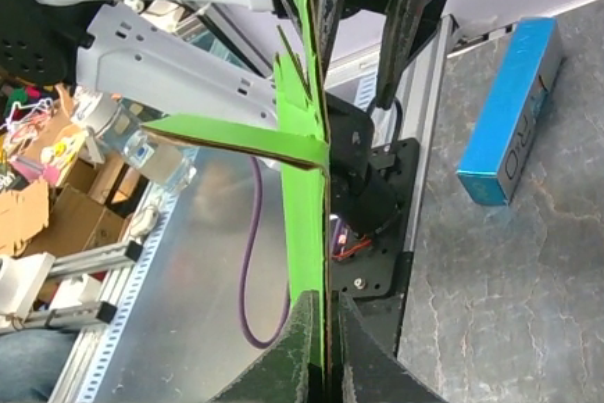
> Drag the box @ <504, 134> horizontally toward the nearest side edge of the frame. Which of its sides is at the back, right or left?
left
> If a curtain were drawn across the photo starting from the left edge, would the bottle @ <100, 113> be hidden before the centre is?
yes
